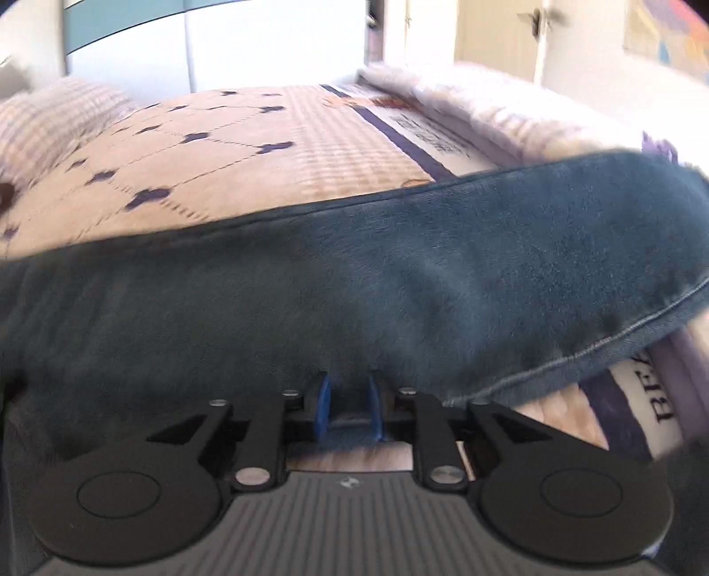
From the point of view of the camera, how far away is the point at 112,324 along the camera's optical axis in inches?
6.86

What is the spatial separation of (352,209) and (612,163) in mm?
213

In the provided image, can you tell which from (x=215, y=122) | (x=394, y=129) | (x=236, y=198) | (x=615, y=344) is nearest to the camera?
(x=615, y=344)

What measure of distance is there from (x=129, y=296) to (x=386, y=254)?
18.0 centimetres

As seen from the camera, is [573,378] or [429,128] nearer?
[573,378]

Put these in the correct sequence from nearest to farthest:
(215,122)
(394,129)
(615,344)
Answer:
(615,344), (394,129), (215,122)

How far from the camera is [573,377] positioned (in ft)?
0.49

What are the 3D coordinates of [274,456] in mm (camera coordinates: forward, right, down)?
(63, -16, 33)

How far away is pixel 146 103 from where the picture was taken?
1.20m

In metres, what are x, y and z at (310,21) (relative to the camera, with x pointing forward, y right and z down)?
(1.130, -0.183, -1.320)

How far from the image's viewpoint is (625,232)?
162 mm

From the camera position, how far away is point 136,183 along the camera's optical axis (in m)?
0.37

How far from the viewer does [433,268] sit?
20.3 centimetres

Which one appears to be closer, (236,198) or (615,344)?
(615,344)

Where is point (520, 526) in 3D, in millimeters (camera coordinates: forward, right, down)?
(39, 28, 37)

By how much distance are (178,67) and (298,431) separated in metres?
1.77

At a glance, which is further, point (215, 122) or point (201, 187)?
point (215, 122)

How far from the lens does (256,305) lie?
19.3 centimetres

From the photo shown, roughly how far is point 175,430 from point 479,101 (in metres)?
0.51

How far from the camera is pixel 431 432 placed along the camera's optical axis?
0.240 feet

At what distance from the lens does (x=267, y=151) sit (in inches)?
16.87

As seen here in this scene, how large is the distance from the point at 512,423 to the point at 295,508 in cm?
5.9

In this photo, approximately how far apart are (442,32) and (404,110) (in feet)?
7.46
